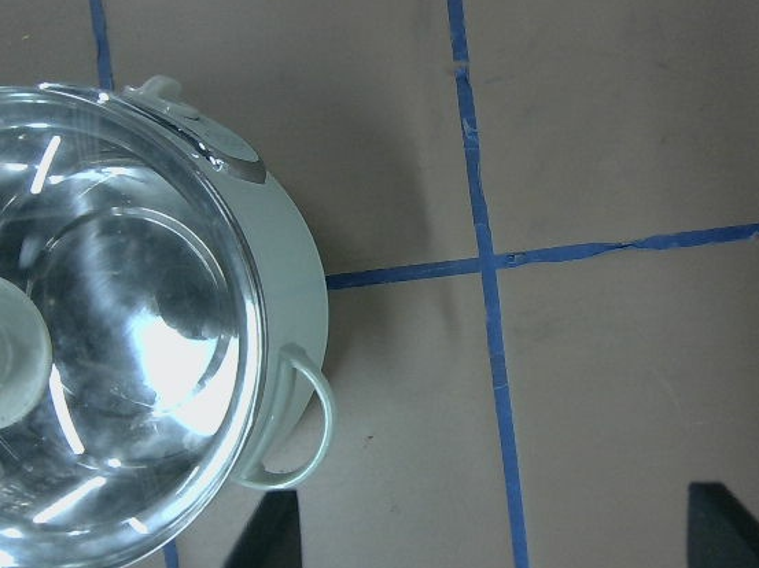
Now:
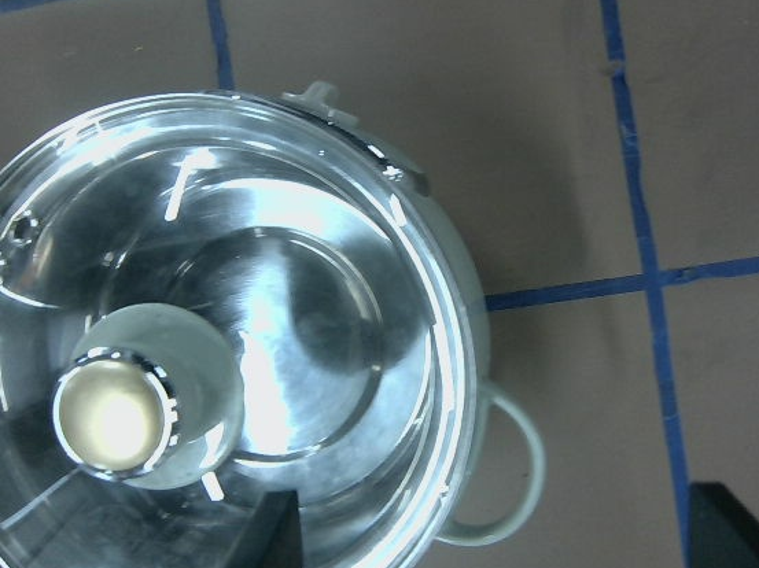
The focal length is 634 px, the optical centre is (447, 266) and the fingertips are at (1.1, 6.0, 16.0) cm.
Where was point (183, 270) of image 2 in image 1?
[53, 242]
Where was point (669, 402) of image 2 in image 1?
[499, 374]
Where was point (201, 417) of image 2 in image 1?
[11, 369]
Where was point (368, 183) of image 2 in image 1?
[184, 171]
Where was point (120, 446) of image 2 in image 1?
out of view
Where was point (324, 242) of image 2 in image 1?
[179, 221]
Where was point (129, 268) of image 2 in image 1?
[2, 237]
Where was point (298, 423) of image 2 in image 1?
[156, 382]
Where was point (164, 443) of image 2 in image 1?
out of view
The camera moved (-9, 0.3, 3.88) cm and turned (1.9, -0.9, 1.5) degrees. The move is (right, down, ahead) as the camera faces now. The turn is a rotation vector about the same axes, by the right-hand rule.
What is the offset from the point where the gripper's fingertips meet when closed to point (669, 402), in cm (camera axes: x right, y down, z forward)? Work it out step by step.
Match in image 1: (499, 374)
Lens distortion: small
Without the rotation = (499, 374) rotated by (-1.9, 0.9, -1.5) degrees = (513, 394)
Disparity in x = 513 - 669 = -156 px
Pixels from centre = 513 - 447 = 66 px
Depth = (focal length × move right - pixels from centre × move ahead) / disparity = (634 × (-9) - 66 × 3.88) / (-156) = (-5706 - 256.08) / (-156) = -5962.08 / (-156) = 38.2 cm
Right of the camera = (x - centre x) × depth / focal length = (669 - 447) × 38.2 / 634 = 13.4 cm
Down from the camera = (y - centre y) × depth / focal length = (402 - 266) × 38.2 / 634 = 8.2 cm
Offset = (right, down, depth) - fingertips = (13.4, 8.2, 38.2) - (1.1, 6.0, 16.0) = (12.3, 2.2, 22.2) cm
If I closed now, would that point be between the fingertips? no
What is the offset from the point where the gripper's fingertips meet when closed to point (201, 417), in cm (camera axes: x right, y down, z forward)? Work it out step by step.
Match in image 1: (11, 369)
Lens distortion: small
Without the rotation = (11, 369) rotated by (-1.9, 0.9, -1.5) degrees = (26, 401)
Disparity in x = 26 - 201 = -175 px
Pixels from centre = 26 - 447 = -421 px
Depth = (focal length × move right - pixels from centre × move ahead) / disparity = (634 × (-9) - (-421) × 3.88) / (-175) = (-5706 - (-1633.48)) / (-175) = -4072.52 / (-175) = 23.3 cm
Right of the camera = (x - centre x) × depth / focal length = (201 - 447) × 23.3 / 634 = -9.0 cm
Down from the camera = (y - centre y) × depth / focal length = (417 - 266) × 23.3 / 634 = 5.5 cm
Offset = (right, down, depth) - fingertips = (-9.0, 5.5, 23.3) - (1.1, 6.0, 16.0) = (-10.1, -0.5, 7.3) cm
If I closed now, would that point be between the fingertips? no
